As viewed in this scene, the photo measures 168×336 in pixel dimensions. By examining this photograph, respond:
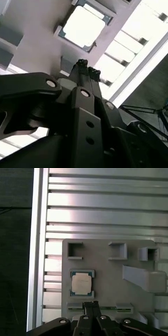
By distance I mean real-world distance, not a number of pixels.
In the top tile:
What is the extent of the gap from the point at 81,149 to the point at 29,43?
0.851ft

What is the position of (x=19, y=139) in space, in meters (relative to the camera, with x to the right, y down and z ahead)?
(-0.119, 0.102, 0.408)

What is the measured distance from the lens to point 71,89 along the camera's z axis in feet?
0.43

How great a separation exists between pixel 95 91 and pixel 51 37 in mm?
183

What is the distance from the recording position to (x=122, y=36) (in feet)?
1.06

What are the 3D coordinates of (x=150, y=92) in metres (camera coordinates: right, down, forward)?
(0.397, 0.051, 1.396)

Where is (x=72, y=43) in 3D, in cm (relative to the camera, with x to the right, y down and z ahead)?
(-1.5, -5.3, 30.4)

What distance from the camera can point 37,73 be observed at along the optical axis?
114 millimetres

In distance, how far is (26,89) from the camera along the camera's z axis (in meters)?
0.10

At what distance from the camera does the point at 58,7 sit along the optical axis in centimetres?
29.0

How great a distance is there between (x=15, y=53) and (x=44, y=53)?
0.04m

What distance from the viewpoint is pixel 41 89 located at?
0.10 meters

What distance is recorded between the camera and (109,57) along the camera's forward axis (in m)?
0.34

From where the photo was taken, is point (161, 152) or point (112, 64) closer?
point (161, 152)

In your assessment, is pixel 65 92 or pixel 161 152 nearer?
pixel 161 152

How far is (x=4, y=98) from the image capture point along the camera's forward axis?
8.9cm

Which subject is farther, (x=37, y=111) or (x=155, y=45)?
(x=155, y=45)

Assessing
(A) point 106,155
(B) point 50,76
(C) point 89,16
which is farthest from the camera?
(C) point 89,16

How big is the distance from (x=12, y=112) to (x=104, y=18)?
22.2 centimetres

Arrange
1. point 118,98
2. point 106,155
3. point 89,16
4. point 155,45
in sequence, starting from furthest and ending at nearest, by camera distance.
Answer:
point 118,98
point 155,45
point 89,16
point 106,155

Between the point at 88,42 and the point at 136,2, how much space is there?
0.08 m

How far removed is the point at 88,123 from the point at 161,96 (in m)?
1.40

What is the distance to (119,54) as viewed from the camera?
1.102 ft
